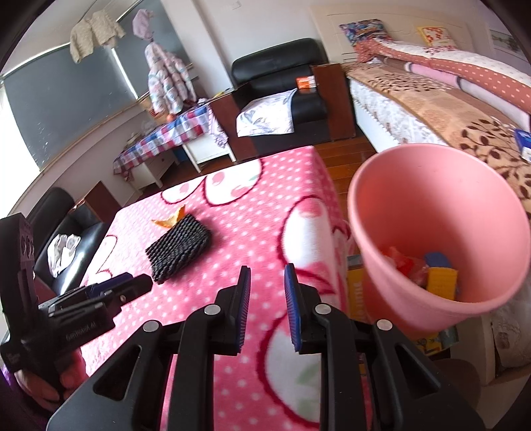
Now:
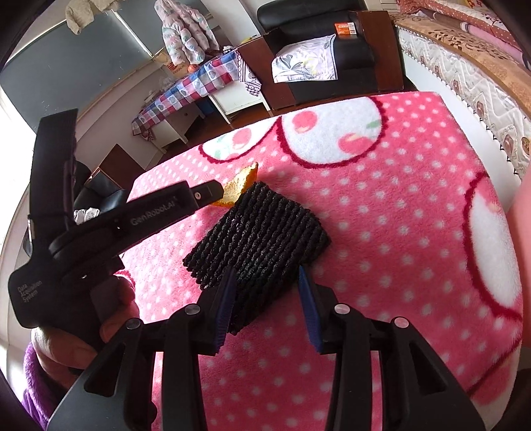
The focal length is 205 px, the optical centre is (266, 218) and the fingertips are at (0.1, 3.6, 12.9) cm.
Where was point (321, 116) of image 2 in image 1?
[227, 174]
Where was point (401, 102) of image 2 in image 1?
[277, 159]
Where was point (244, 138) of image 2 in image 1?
[185, 189]
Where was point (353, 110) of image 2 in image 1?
[245, 170]
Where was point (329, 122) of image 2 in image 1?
[230, 178]
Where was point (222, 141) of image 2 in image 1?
[173, 190]
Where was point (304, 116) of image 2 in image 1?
[218, 175]
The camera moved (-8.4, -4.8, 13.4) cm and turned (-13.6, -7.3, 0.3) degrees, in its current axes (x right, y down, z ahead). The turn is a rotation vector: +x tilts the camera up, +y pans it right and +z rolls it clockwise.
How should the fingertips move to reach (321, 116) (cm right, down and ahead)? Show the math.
In image 1: (227, 174)
Lens distortion: too large to triangulate
Depth by eye ≈ 19.4 cm
Right of the camera ≈ 5.8 cm
Down from the camera ≈ -10.9 cm
From the fingertips = (right, down, depth) - fingertips = (5.8, -10.9, 19.4) - (0.1, 3.6, 12.9) = (5.7, -14.5, 6.5) cm
Would closing now pinch that exact spot? no
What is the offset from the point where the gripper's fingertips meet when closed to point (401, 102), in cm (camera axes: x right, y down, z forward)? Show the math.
In image 1: (277, 159)
Lens distortion: too large to triangulate
Depth by eye ≈ 15.4 cm
Right of the camera ≈ 14.1 cm
Down from the camera ≈ -12.2 cm
From the fingertips = (right, down, depth) - fingertips = (14.1, -12.2, 15.4) - (0.1, 3.6, 12.9) = (14.0, -15.8, 2.5) cm
Would closing now pinch that exact spot? no
